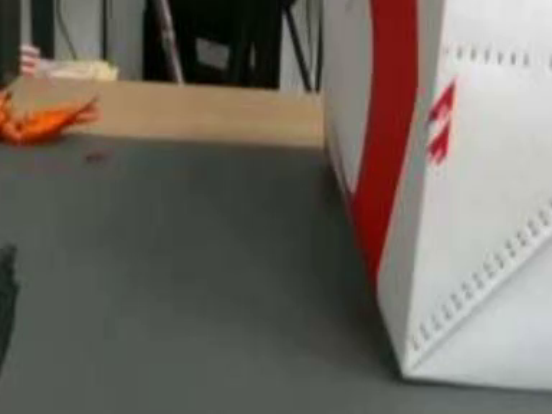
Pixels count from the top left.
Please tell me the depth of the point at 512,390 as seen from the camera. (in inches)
10.7 inches
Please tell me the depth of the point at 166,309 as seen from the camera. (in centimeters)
31.2 centimeters
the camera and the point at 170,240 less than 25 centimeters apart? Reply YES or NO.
NO
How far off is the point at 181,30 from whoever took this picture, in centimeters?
272.8 centimeters
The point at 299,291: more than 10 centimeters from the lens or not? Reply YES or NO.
YES
